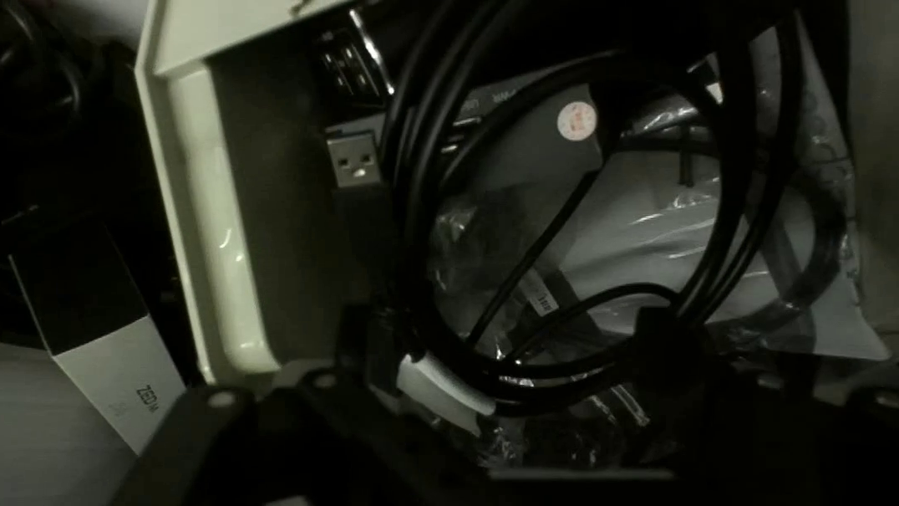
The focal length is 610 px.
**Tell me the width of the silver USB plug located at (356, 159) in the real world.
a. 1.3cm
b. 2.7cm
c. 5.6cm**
a. 1.3cm

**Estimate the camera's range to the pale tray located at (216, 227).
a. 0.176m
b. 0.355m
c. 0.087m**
a. 0.176m

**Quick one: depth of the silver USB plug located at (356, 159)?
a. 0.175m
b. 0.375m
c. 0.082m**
a. 0.175m

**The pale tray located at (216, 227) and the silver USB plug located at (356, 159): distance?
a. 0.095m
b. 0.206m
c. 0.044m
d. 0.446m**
c. 0.044m

